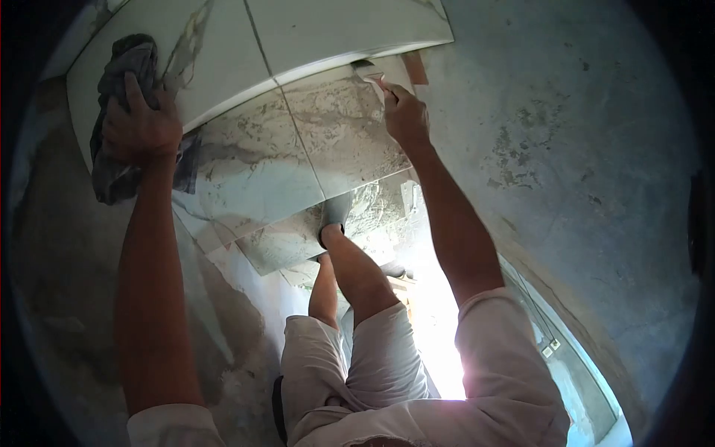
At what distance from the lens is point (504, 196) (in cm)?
37.0

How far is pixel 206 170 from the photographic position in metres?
0.432

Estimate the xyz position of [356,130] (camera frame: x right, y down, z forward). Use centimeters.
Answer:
(-0.1, -22.3, 49.3)

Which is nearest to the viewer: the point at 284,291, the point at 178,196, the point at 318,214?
the point at 178,196

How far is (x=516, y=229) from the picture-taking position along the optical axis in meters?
0.371

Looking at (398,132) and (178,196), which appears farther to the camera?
(178,196)

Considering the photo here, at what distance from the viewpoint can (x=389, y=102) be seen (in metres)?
0.339

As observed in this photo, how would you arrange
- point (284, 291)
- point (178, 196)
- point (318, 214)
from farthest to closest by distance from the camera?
point (284, 291) → point (318, 214) → point (178, 196)

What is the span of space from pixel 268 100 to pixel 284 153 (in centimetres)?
12.9

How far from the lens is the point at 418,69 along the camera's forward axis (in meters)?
0.400

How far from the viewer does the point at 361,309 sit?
1.440 ft

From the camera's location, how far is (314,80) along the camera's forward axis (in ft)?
1.334

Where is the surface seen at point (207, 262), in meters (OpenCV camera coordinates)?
(-0.418, 0.096, 0.534)

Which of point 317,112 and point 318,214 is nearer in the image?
point 317,112

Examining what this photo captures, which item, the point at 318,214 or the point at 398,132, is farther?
the point at 318,214

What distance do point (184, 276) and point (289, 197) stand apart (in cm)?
32.7

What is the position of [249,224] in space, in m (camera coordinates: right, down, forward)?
(-0.274, -0.009, 0.535)

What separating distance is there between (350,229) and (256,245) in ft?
1.188

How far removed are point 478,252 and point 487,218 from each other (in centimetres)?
23.9

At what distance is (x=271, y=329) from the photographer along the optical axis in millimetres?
725

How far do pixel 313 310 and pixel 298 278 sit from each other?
1.453ft

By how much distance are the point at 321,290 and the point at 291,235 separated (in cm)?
25.6

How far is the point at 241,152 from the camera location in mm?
442
